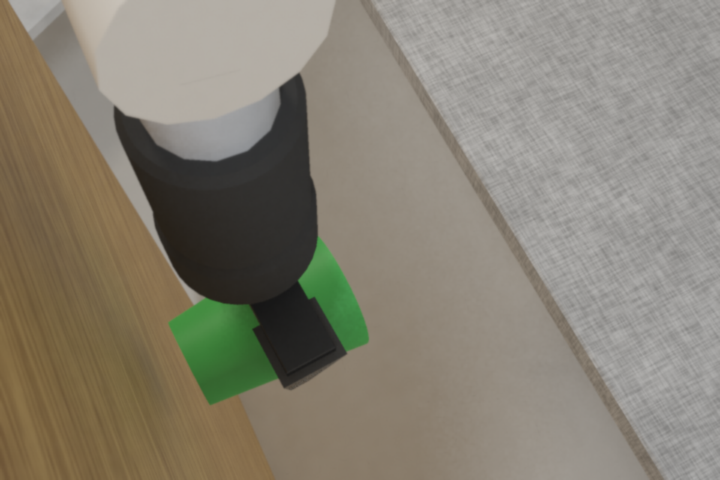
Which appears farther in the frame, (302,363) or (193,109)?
(302,363)

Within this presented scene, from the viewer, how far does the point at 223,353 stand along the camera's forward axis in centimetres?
46.7

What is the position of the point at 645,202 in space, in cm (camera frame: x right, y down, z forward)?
(21.8, -2.8, 64.8)

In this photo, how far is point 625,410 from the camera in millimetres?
587

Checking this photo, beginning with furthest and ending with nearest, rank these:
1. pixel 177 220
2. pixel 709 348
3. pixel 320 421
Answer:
1. pixel 320 421
2. pixel 709 348
3. pixel 177 220

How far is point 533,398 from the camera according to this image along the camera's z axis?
1370 mm

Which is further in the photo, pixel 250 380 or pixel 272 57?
pixel 250 380

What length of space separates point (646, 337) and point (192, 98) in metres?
0.477

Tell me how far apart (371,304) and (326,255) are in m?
0.962

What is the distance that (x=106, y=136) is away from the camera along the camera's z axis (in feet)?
5.148

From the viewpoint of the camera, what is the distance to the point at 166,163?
26.6cm

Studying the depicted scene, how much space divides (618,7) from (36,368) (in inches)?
24.16

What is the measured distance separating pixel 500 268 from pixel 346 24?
0.579 m

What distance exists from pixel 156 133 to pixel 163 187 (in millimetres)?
20

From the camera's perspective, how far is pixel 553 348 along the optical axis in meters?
1.402

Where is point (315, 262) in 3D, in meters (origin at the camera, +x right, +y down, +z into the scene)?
(-0.025, 0.013, 0.478)

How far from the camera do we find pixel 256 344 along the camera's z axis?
0.469 m

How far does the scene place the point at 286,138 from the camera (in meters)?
0.271

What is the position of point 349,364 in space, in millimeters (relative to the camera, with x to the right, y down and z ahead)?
(-17, 205, 1396)

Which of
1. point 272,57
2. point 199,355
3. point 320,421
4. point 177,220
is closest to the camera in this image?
point 272,57

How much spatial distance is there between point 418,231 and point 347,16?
480 millimetres

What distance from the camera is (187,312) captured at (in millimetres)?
484
